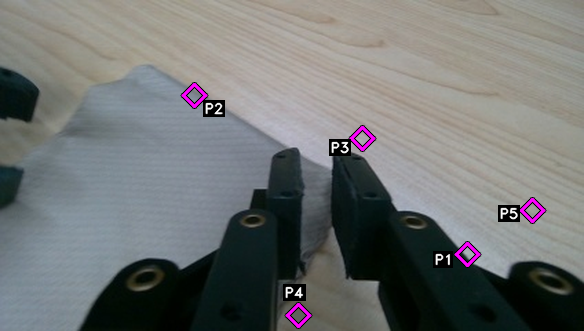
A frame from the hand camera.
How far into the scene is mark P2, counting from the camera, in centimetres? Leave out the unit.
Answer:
15.2
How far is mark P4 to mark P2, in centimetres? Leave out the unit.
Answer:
11.2
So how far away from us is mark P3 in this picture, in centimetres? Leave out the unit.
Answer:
14.3
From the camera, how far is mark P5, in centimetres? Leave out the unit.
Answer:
12.6
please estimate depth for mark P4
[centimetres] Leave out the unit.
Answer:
11.0
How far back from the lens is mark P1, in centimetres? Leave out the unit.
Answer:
11.9
